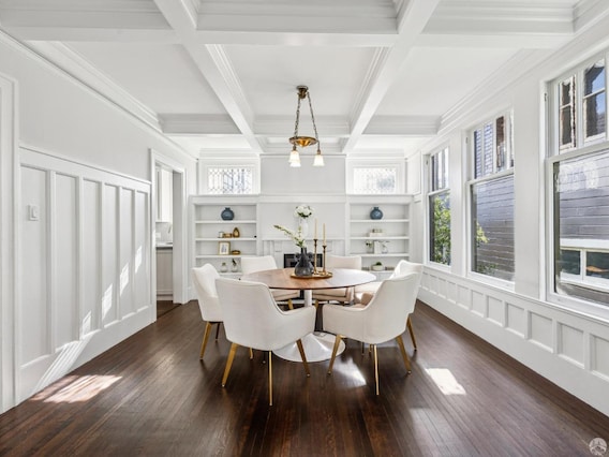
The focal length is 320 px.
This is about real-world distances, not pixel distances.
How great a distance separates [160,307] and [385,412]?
4184mm

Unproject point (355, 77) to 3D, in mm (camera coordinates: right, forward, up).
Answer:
(515, 3219, 1510)

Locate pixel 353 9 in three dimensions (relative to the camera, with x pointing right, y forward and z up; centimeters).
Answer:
(34, 220, 150)

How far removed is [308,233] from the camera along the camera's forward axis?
19.3ft

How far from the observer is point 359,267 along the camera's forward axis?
449 centimetres

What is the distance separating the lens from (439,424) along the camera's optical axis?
2026 mm

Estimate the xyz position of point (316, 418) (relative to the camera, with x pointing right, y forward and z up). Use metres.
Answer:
(0.08, 2.12, -1.25)

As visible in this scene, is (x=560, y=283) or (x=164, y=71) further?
(x=164, y=71)

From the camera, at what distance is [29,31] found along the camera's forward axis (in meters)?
2.28

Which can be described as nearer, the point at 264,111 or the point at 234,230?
the point at 264,111

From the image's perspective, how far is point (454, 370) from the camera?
9.02 feet

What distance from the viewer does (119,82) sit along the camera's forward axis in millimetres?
3393

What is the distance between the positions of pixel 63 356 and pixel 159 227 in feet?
12.5

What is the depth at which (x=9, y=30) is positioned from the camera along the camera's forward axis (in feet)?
7.46

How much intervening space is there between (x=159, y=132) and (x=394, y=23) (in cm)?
350

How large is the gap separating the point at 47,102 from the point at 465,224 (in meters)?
4.41

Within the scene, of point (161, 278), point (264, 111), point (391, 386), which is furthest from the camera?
point (161, 278)

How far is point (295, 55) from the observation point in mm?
2815

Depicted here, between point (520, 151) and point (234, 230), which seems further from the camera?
point (234, 230)

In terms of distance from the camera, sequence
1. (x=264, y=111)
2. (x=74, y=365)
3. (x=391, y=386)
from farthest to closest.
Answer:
(x=264, y=111) > (x=74, y=365) > (x=391, y=386)

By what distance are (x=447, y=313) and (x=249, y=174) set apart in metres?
4.18

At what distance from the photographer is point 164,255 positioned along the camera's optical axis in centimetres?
572

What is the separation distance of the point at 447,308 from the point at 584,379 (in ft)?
7.10
